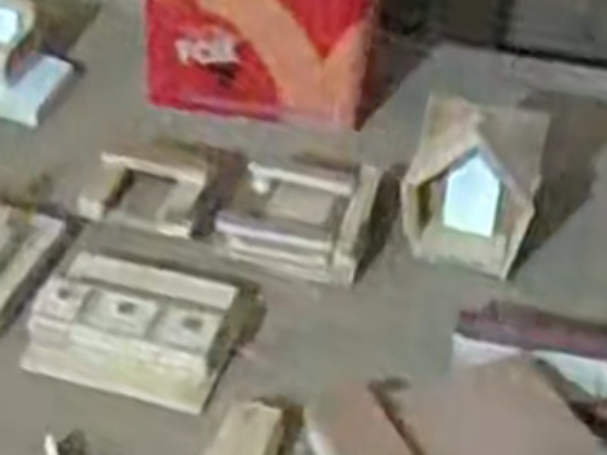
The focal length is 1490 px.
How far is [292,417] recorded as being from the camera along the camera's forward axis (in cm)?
91.9

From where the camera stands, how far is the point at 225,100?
3.796 ft

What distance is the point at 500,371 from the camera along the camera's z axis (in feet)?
3.063

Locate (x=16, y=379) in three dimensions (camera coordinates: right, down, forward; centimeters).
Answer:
(-18.1, 9.6, 94.0)

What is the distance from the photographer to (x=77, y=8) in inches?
51.04

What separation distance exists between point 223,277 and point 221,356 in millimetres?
78

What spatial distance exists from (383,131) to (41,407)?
36.4 centimetres

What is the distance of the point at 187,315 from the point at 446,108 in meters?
0.233

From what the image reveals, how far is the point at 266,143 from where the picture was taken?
1166 mm

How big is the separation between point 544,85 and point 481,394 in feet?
1.224

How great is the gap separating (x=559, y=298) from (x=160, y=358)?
0.898 ft

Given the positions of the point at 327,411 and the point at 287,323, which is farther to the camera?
the point at 287,323

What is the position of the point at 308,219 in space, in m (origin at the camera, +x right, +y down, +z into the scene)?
(0.003, -0.005, 1.037)

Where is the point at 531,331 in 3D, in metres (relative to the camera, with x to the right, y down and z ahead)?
(0.146, 0.067, 0.961)

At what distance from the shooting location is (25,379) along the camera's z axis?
0.937 m

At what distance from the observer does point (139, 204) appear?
105.7 centimetres

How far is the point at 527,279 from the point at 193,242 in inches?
9.08

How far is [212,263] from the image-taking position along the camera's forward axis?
1019 mm

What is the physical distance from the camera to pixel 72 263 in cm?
100.7
